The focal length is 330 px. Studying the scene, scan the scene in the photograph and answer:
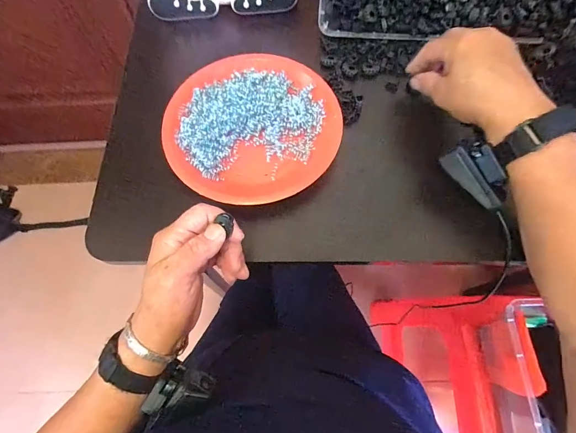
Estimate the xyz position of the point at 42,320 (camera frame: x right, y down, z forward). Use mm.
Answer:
(-998, 420, 1292)

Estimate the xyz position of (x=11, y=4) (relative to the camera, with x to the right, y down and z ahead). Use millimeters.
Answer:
(-700, -535, 820)

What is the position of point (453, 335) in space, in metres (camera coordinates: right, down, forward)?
(0.296, 0.213, 0.587)

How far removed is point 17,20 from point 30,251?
77.8 cm

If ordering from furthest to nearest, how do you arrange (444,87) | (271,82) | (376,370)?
1. (376,370)
2. (271,82)
3. (444,87)

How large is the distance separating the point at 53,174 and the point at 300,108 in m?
1.445

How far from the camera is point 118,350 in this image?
0.256 meters

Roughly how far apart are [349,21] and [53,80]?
1034 millimetres

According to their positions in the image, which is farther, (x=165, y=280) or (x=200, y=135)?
(x=200, y=135)

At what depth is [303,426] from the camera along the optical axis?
0.312 m

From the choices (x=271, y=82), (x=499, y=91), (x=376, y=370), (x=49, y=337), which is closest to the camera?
(x=499, y=91)

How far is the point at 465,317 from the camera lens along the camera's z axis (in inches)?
22.56

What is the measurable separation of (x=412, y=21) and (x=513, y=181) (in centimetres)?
23.7

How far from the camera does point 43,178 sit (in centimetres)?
137.2

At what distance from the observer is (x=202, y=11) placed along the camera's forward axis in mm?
444

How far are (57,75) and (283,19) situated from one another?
2.956ft

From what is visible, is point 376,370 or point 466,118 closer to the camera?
point 466,118

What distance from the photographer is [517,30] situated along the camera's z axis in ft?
1.311

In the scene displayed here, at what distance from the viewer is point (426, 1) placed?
395mm

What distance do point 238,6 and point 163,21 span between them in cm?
10.3

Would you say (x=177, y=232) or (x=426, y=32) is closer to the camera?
(x=177, y=232)

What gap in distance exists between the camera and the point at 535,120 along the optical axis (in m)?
0.276

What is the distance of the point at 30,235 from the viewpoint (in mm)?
1189
